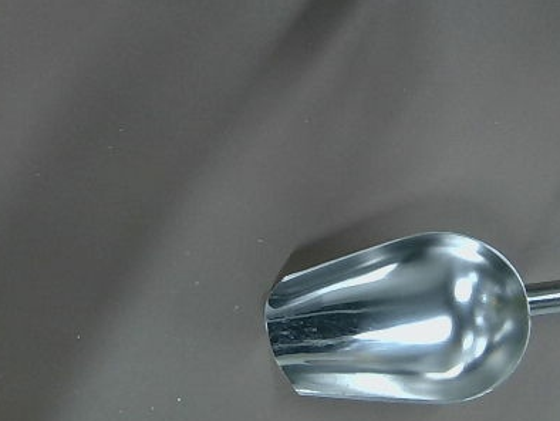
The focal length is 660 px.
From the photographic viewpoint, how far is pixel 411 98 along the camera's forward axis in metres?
0.40

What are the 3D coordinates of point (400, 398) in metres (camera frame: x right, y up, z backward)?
(0.070, -0.110, -0.394)

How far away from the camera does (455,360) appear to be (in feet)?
1.27

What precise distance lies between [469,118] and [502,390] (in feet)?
0.56

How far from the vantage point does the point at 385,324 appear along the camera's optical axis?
39.1cm

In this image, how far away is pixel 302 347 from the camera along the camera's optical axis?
0.40 metres

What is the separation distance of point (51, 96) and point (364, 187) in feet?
0.64

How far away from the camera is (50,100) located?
0.38m

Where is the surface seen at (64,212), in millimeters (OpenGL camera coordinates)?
(-126, -1, -386)

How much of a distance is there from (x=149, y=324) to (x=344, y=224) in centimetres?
13.2

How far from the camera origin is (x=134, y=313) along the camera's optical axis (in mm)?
395

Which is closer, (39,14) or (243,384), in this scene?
(39,14)

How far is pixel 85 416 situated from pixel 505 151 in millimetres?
300

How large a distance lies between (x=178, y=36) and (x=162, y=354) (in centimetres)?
19.0

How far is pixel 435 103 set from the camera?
404 millimetres

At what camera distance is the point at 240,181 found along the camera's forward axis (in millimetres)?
395

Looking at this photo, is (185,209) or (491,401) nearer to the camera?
(185,209)

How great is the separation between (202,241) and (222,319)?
0.05 m

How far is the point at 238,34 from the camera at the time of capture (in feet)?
1.27

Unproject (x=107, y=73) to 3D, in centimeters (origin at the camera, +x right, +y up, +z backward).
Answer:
(-10.2, 8.1, -38.2)
